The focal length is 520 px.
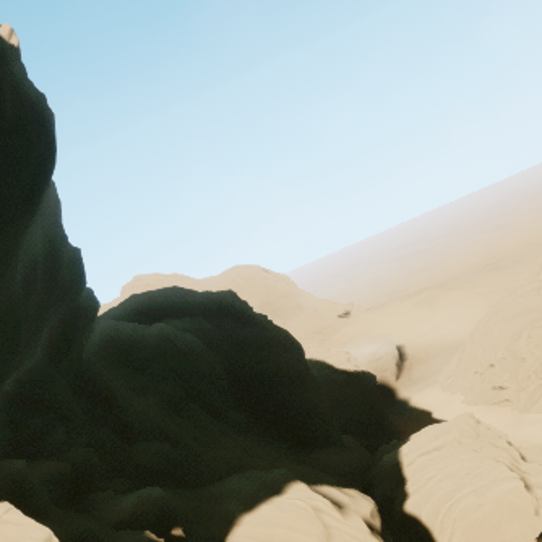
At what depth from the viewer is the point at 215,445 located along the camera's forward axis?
28.3 m

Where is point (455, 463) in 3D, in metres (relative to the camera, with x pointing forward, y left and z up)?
(29.84, -11.51, -12.05)

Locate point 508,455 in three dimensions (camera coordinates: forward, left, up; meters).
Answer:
(30.44, -15.32, -11.88)

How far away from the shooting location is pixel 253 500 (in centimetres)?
2160

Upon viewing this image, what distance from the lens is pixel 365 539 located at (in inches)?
812

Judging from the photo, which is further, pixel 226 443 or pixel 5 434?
pixel 226 443

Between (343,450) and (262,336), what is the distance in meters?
12.2

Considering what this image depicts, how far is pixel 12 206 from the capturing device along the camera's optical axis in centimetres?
1939

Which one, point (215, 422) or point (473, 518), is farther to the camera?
point (215, 422)

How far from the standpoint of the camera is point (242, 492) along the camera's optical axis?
22.3 metres

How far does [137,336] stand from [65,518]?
2065 cm

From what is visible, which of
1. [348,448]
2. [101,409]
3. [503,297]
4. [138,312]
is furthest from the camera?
[503,297]

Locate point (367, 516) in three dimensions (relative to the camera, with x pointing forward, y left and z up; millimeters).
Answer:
(22699, -4556, -11686)

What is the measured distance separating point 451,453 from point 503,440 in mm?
4167

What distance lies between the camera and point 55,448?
21.1m

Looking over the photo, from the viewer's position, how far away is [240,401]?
131 ft

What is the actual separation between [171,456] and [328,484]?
8.06m

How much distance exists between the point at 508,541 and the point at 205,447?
17.4 m

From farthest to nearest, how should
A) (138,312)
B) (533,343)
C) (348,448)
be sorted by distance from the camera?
(533,343)
(138,312)
(348,448)

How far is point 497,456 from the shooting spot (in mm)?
29578

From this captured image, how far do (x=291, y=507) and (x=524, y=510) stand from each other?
1351cm

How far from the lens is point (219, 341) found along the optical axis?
42.3 metres

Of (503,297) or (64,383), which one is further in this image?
(503,297)
